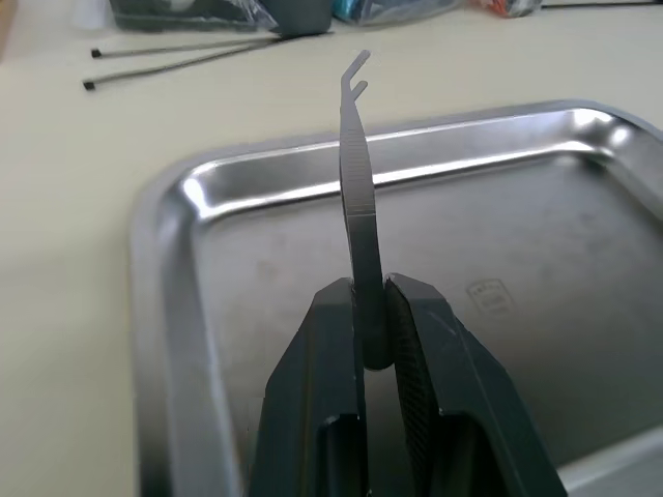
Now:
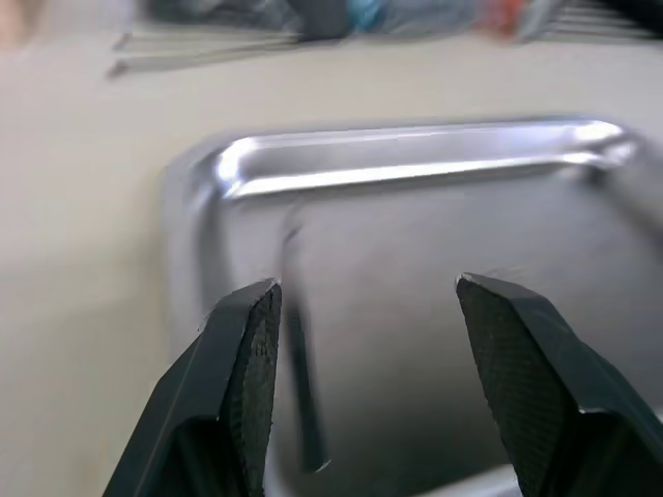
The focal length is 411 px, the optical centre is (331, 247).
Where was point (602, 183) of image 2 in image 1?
[602, 173]
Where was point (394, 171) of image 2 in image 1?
[378, 176]
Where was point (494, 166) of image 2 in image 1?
[485, 162]
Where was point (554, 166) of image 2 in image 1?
[551, 156]
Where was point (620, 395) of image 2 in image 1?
on the gripper
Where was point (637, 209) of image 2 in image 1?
[639, 199]
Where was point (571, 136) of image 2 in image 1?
[566, 124]
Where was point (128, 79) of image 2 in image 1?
[102, 91]
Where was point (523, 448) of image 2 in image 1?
on the gripper
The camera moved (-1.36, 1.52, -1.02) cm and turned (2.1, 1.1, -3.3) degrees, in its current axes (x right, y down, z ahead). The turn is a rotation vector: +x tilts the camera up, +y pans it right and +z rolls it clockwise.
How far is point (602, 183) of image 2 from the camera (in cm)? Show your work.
Match in image 1: (602, 173)
Lens distortion: small
With the camera's turn undone = (602, 173) rotated by (-2.1, -1.1, 3.3) degrees = (593, 204)
Parallax in y = 204 − 183 = 21 px
Pixels from centre = 204 − 247 = -43 px
Depth = (focal length × move down − pixels from centre × move ahead) ÷ parallax = (411 × 1.52 − (-43) × (-1.02)) ÷ 21 = (624.72 − 43.86) ÷ 21 = 580.86 ÷ 21 = 27.7 cm
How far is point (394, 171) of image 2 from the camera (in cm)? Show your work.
Match in image 1: (378, 176)
Lens distortion: small
With the camera's turn undone = (378, 176) rotated by (-2.1, -1.1, 3.3) degrees = (373, 194)
Parallax in y = 194 − 171 = 23 px
Pixels from centre = 194 − 247 = -53 px
Depth = (focal length × move down − pixels from centre × move ahead) ÷ parallax = (411 × 1.52 − (-53) × (-1.02)) ÷ 23 = (624.72 − 54.06) ÷ 23 = 570.66 ÷ 23 = 24.8 cm
